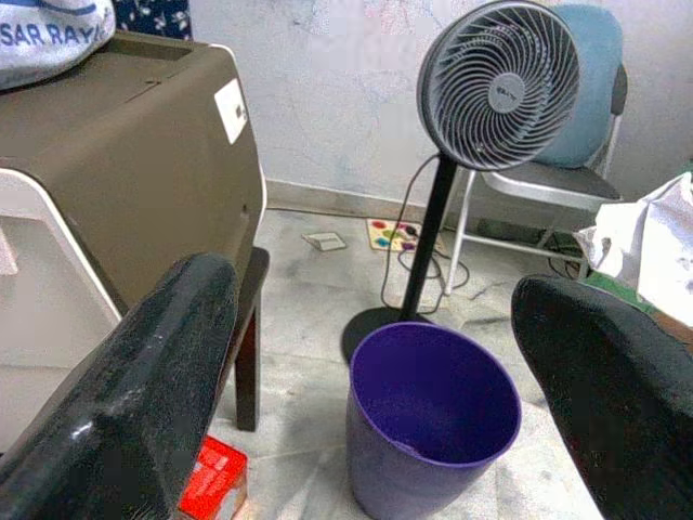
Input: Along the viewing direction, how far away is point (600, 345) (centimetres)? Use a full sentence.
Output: From the lens, point (600, 345) is about 7 centimetres away.
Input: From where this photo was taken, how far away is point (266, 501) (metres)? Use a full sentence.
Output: From the viewpoint of this photo, point (266, 501) is 0.80 metres away.
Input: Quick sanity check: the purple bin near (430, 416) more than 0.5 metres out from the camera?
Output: yes
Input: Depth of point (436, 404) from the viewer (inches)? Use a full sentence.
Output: The estimated depth of point (436, 404) from the camera is 34 inches.
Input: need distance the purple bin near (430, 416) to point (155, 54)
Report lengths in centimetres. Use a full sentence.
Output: The purple bin near (430, 416) and point (155, 54) sit about 76 centimetres from each other.
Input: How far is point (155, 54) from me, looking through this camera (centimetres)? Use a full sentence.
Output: In camera coordinates, point (155, 54) has a depth of 46 centimetres.
